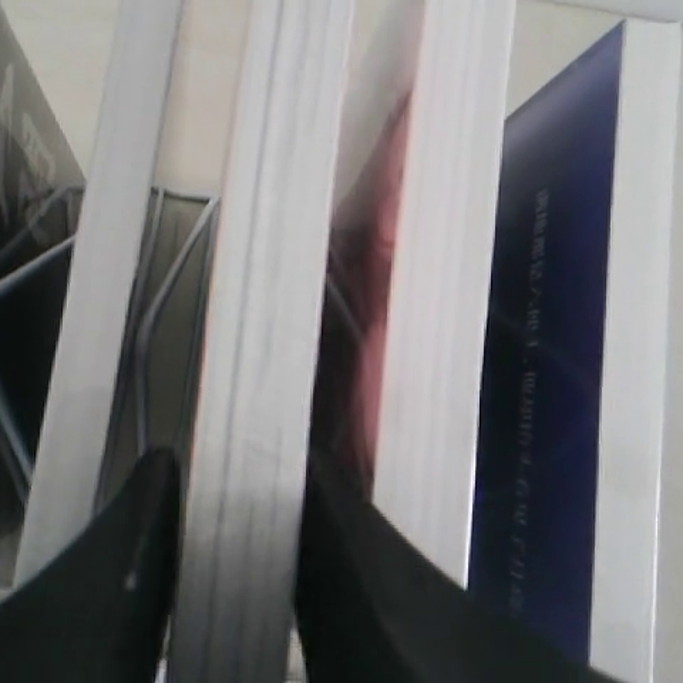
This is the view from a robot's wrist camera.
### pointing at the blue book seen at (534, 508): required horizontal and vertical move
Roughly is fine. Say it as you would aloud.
six centimetres right; one centimetre down

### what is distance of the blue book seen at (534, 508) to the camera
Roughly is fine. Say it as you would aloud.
fourteen centimetres

